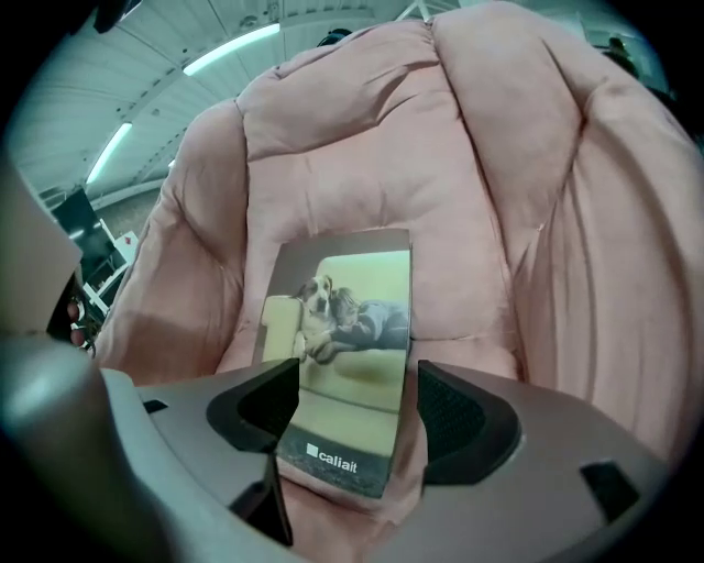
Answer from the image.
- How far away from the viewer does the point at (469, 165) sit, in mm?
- 125mm
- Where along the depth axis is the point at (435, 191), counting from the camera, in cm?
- 14.4cm
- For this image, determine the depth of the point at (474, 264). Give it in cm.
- 13.3cm
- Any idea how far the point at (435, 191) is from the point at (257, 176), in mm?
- 259mm
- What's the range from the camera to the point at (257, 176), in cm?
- 22.0cm
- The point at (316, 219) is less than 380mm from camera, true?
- yes
